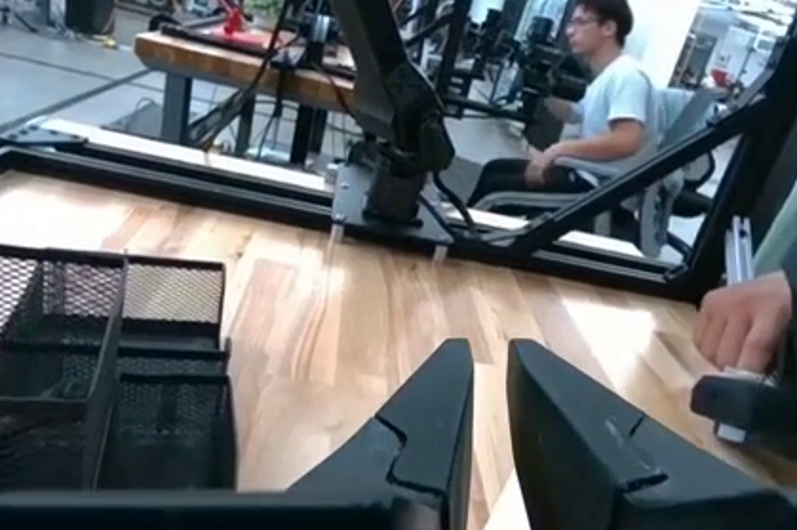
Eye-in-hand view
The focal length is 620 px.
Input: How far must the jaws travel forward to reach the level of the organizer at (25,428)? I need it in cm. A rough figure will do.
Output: 7 cm
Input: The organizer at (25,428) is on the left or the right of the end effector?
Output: Left
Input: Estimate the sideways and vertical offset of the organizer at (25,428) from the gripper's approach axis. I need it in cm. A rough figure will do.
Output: Left 15 cm, then down 6 cm
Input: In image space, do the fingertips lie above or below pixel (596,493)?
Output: Above
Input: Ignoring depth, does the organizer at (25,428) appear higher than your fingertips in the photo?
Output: No
